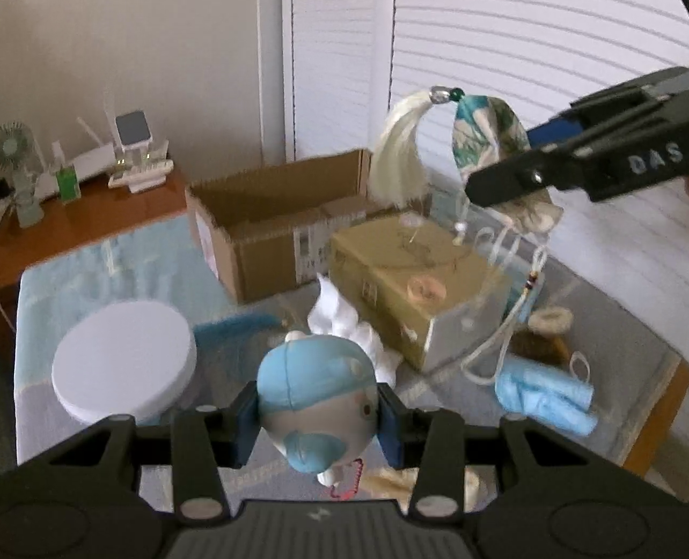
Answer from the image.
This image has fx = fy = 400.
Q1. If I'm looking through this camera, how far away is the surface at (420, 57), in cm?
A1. 52.8 centimetres

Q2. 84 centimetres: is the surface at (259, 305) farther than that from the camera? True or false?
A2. false

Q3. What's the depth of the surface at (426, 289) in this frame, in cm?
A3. 28.7 centimetres

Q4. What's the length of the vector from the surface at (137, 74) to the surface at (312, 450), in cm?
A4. 97.8 centimetres

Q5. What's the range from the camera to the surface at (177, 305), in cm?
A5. 35.3 centimetres

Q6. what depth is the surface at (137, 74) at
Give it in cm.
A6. 77.1 centimetres

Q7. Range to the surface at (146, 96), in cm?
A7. 81.3 centimetres

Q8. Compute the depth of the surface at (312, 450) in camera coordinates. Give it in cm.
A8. 11.4 centimetres

